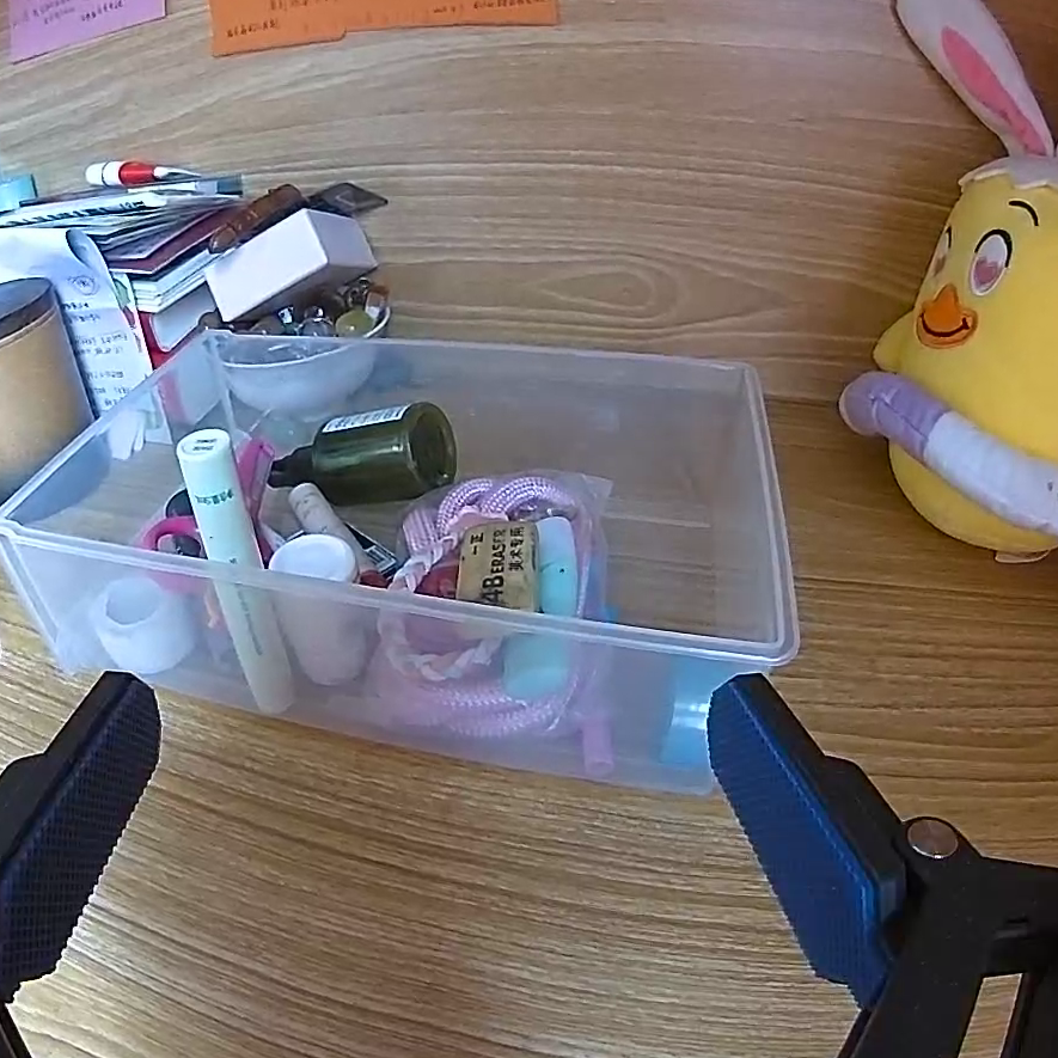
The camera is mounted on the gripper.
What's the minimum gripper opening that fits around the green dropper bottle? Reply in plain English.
The green dropper bottle is approximately 0.038 meters in width.
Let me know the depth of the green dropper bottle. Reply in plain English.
The depth at the green dropper bottle is 0.298 meters.
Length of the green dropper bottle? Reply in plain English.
The object referred to as the green dropper bottle is roughly 0.082 meters long.
